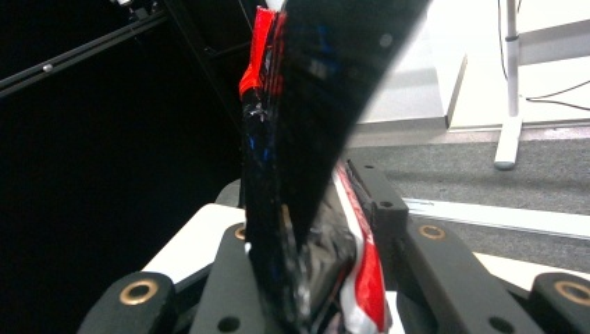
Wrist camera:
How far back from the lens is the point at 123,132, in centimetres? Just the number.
116.2
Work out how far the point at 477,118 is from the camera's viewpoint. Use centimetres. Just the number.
147.1
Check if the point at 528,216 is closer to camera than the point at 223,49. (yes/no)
Yes.
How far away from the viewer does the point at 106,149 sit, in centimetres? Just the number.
111.8
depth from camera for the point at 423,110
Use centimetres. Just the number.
151.9
